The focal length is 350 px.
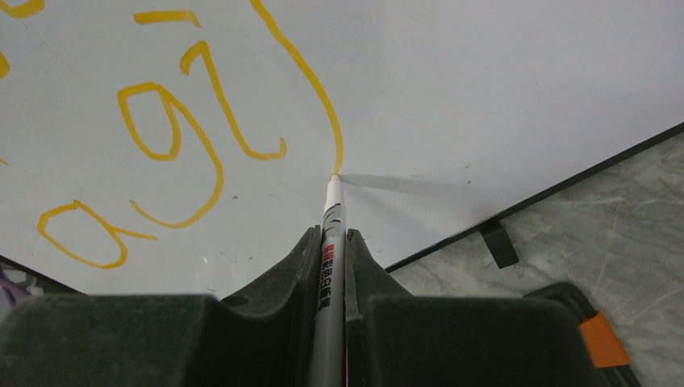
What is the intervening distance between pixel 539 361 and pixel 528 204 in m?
0.192

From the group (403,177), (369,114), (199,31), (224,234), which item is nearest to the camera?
(199,31)

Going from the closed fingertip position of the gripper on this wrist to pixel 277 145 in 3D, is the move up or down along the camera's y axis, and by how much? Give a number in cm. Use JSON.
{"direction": "up", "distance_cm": 4.2}

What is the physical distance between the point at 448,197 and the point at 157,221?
170mm

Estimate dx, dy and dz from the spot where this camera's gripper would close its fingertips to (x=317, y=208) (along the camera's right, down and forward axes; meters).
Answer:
(-0.012, -0.009, 0.052)

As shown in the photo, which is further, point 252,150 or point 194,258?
point 194,258

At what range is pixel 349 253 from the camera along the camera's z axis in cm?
11.1

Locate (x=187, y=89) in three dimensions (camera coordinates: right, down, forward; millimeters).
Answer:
(-72, -46, 156)

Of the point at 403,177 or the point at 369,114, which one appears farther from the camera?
the point at 403,177

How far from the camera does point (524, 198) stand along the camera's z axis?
0.651ft

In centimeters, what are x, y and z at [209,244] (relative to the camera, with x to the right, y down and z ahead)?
(-8.7, 3.3, 21.9)

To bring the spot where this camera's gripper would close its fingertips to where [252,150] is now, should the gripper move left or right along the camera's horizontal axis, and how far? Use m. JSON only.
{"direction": "left", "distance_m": 0.043}

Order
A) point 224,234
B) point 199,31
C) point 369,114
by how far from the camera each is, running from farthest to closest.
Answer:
point 224,234
point 369,114
point 199,31

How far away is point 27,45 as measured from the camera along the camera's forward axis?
14.3 cm

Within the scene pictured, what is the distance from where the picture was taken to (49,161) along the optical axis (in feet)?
0.585

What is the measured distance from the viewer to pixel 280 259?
227 mm

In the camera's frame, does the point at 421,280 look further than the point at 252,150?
Yes

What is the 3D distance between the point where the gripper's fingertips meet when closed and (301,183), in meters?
0.051

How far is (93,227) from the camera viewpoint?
0.684 ft

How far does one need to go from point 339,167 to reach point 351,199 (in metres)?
0.023

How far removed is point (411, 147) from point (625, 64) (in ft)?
0.323

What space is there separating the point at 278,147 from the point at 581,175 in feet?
0.535

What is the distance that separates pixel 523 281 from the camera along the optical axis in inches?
8.95

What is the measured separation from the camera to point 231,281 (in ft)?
0.793

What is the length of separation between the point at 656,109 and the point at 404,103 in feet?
0.396

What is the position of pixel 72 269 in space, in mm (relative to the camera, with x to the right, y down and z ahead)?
(-185, 52, 232)

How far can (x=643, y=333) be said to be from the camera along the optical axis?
20.6 centimetres
